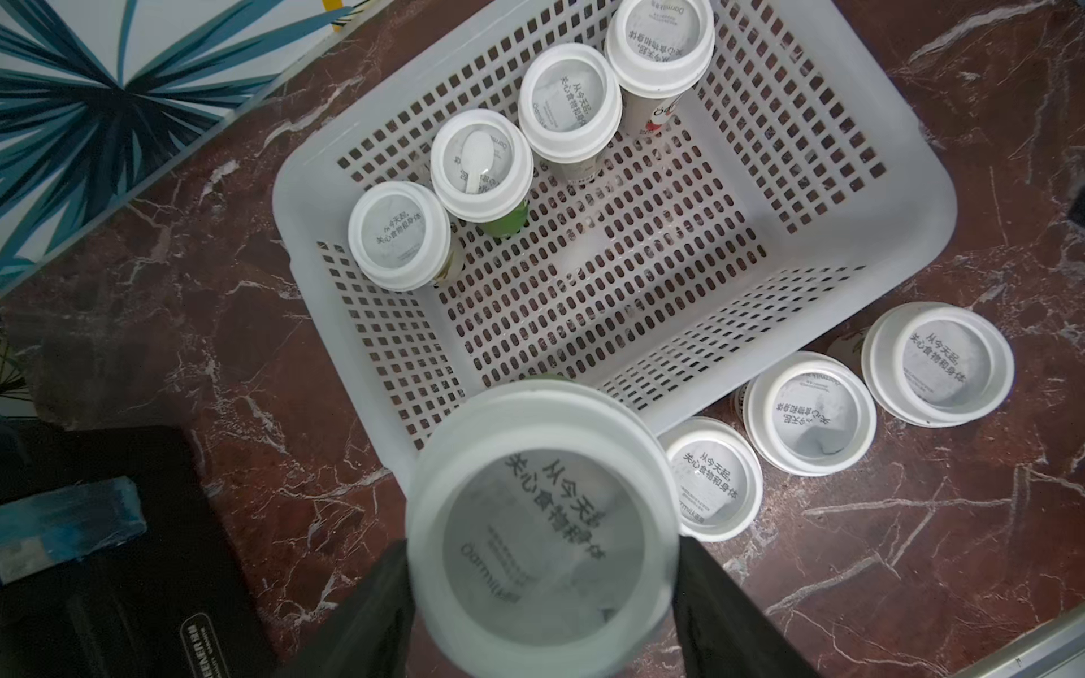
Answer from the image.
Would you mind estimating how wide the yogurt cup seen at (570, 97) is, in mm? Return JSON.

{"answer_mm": 69}

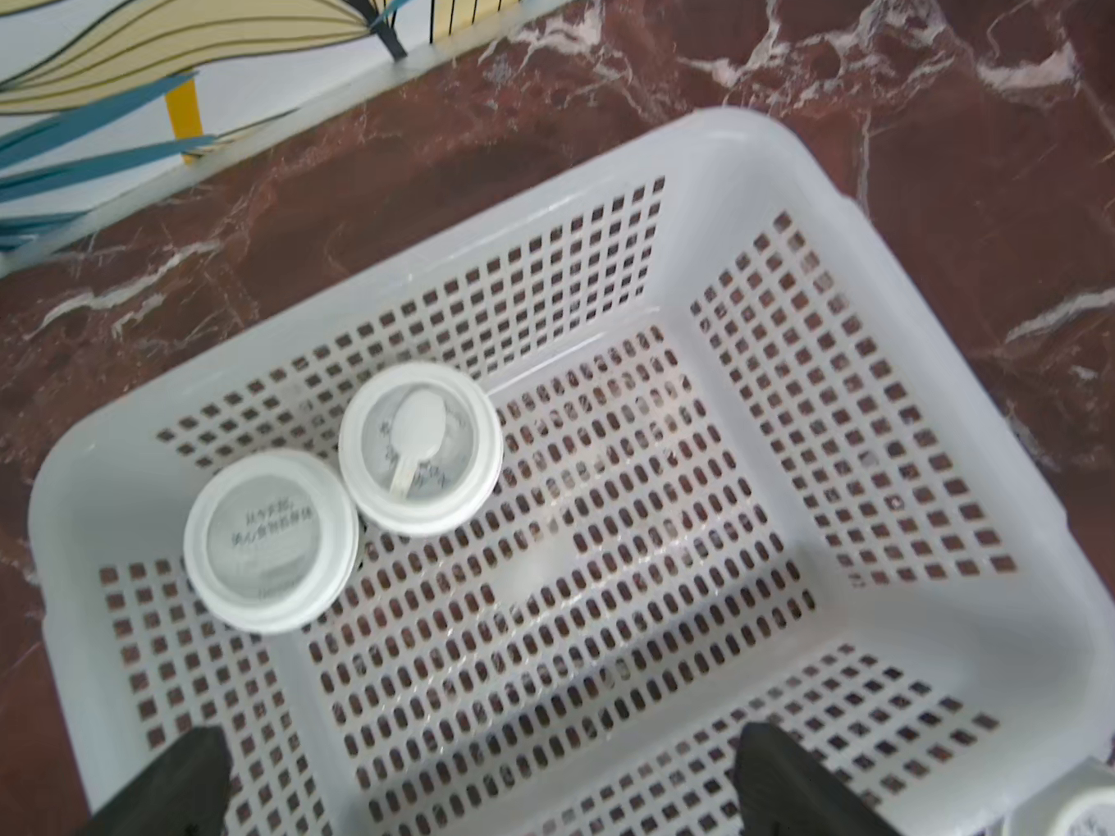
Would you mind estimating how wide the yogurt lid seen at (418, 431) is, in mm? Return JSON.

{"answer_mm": 69}

